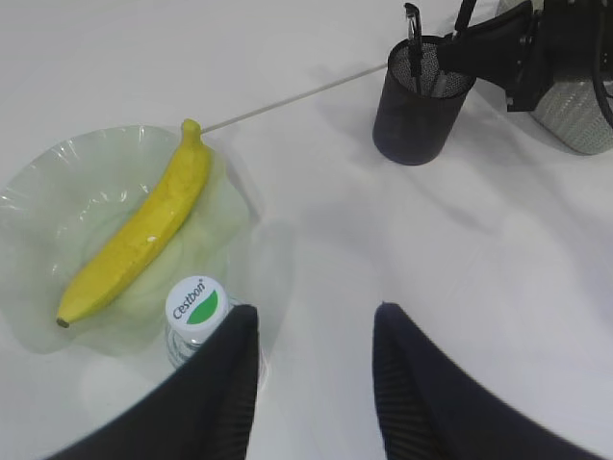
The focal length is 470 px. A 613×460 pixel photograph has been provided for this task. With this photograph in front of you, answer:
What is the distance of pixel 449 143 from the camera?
0.518m

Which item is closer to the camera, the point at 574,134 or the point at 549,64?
the point at 549,64

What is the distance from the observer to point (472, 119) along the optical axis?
53.5 cm

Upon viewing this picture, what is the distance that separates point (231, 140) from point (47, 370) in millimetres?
273

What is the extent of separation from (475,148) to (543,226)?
0.108 metres

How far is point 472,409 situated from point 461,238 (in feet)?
1.347

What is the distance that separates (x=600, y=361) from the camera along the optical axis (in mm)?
415

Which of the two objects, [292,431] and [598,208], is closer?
[292,431]

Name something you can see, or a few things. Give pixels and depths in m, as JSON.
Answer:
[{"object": "bottle cap", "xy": [199, 305], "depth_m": 0.247}]

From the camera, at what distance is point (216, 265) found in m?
0.429

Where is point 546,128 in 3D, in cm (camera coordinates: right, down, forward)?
(26.8, -11.4, 53.1)

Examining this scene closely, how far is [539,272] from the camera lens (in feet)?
1.482

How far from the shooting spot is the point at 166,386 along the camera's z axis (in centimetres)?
8.3

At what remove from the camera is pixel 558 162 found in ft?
1.683

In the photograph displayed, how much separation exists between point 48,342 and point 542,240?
1.459 feet

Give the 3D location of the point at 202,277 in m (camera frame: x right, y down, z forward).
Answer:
(-0.056, 0.025, 0.255)

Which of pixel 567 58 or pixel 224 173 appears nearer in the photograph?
pixel 567 58

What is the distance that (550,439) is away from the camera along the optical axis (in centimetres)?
6.7
